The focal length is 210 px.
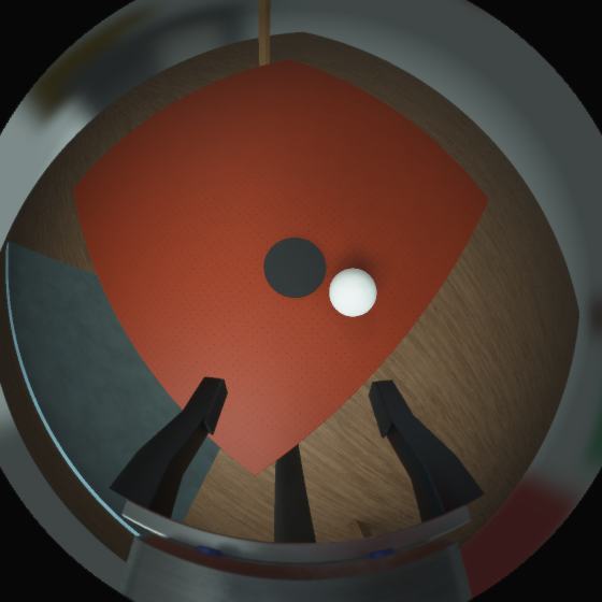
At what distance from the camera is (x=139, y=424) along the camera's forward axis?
358mm

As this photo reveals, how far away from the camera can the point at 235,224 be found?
29.9cm

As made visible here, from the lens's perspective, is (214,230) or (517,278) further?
(517,278)

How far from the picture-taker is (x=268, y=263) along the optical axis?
0.291 meters

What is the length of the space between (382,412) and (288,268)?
24.3 centimetres

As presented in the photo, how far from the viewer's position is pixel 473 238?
1.401 metres

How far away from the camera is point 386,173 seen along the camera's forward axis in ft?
1.112

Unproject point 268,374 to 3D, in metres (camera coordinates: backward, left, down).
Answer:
(-0.276, 0.044, 0.100)

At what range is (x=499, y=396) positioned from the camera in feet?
4.074

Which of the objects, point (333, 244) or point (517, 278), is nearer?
point (333, 244)

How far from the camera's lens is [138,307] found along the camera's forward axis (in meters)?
0.269

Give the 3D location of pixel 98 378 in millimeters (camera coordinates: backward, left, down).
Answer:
(-331, 498, 192)

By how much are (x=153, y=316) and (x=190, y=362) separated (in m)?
0.093

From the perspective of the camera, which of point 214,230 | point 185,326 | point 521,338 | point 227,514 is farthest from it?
point 521,338

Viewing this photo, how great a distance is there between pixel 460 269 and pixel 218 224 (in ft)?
5.674

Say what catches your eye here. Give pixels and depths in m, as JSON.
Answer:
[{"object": "ball", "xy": [353, 291], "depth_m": 0.239}, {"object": "coaster", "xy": [295, 268], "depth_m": 0.294}]

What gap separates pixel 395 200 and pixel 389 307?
0.197 metres

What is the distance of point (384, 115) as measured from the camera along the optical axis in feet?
1.226
